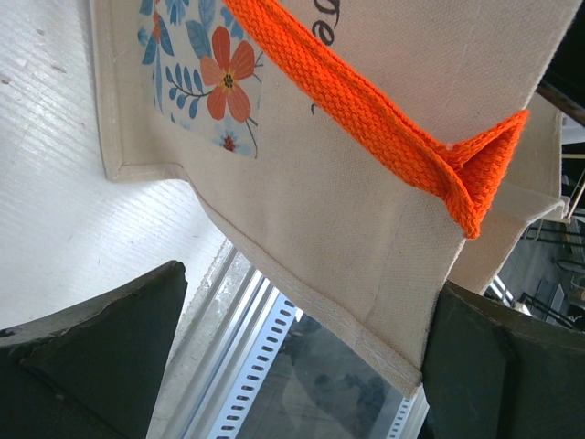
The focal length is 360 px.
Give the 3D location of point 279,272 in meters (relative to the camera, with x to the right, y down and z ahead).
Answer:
(-0.006, 0.020, 0.149)

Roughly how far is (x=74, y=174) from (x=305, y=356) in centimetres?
31.3

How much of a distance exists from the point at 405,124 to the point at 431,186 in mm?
16

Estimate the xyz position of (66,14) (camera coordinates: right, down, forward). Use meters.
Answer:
(-0.139, -0.128, 0.217)

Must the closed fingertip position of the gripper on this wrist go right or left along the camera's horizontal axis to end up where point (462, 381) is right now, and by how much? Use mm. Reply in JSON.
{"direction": "right", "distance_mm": 42}

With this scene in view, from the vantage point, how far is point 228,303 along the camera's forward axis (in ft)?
1.109

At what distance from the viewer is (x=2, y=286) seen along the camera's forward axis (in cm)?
22.1

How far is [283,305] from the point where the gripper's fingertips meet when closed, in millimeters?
248

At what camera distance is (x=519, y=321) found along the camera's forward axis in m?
0.081

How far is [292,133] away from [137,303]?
0.073m

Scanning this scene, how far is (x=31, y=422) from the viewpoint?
6.9 cm

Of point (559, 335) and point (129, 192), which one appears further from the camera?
point (129, 192)

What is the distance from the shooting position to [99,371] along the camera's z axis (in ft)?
0.286

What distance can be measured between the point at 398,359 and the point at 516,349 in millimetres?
56

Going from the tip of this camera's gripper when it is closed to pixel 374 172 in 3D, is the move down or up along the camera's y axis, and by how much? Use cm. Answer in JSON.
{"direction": "up", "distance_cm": 3.3}

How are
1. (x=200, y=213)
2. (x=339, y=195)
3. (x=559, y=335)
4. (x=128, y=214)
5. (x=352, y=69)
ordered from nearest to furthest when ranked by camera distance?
(x=559, y=335) < (x=352, y=69) < (x=339, y=195) < (x=128, y=214) < (x=200, y=213)

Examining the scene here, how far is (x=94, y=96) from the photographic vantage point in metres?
0.235

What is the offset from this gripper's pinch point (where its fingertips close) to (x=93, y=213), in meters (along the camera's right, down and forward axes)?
(-0.139, -0.025, 0.098)

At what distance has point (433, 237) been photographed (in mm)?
93

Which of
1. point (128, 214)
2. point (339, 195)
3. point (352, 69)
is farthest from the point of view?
point (128, 214)

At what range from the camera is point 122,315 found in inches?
3.87

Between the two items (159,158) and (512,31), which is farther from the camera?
(159,158)

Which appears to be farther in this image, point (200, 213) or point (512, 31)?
point (200, 213)

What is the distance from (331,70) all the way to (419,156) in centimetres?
3.2

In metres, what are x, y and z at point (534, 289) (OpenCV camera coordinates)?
(1.957, 0.538, 2.874)

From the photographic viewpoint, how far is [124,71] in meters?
0.233
